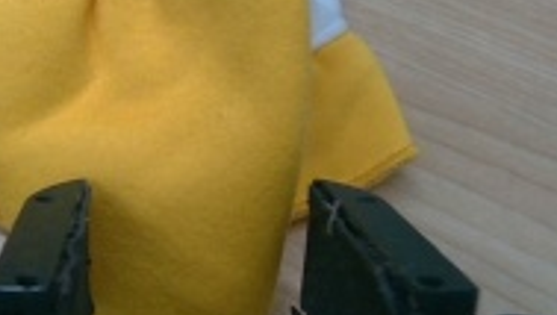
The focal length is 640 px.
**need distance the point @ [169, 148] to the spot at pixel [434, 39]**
9.7 centimeters

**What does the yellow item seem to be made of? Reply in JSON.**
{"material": "fabric"}

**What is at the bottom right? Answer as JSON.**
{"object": "dark gripper finger"}

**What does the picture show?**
A close-up of yellow fabric with a bit of white on a light wood-grain surface, between two dark gripper fingers.

